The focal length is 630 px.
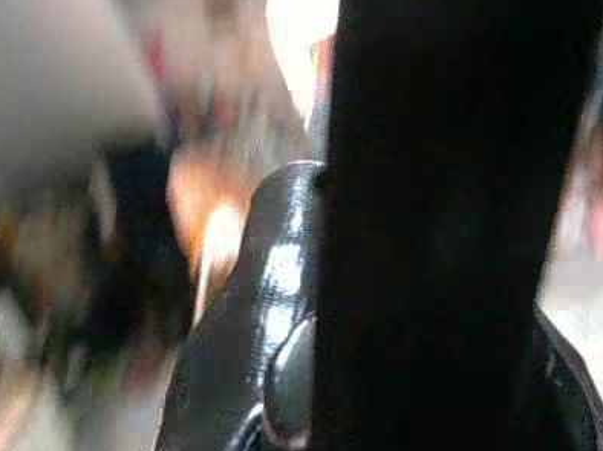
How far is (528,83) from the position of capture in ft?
0.17

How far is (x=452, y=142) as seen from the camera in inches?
2.11

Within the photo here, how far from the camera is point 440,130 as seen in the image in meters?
0.05

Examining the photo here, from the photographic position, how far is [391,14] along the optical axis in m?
0.05

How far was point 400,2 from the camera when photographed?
0.165 ft

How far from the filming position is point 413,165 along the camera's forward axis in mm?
55

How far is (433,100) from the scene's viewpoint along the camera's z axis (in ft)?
0.17

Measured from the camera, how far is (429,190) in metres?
0.06
